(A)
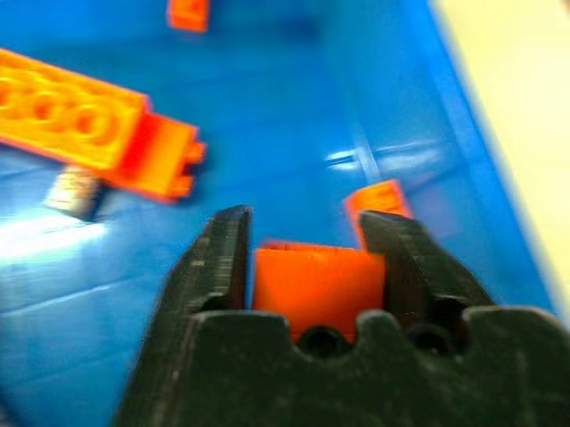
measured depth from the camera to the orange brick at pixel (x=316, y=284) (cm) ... 8.2
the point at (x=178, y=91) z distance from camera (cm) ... 16.9
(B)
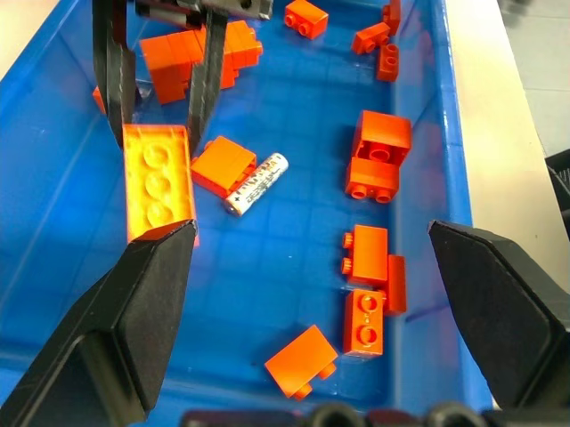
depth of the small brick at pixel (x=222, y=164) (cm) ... 20.0
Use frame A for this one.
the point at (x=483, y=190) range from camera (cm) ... 11.2
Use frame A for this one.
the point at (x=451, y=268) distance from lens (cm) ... 7.1
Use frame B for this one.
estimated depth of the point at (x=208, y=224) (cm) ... 20.0
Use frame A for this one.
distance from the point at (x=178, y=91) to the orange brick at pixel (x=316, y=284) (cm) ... 12.8
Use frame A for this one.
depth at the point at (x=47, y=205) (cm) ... 14.1
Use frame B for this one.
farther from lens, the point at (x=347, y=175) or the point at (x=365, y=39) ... point at (x=365, y=39)
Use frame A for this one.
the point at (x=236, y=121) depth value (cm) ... 17.1
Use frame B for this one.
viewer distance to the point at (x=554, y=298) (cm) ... 6.2
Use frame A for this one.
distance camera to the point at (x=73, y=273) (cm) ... 13.9
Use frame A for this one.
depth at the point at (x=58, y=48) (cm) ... 16.1
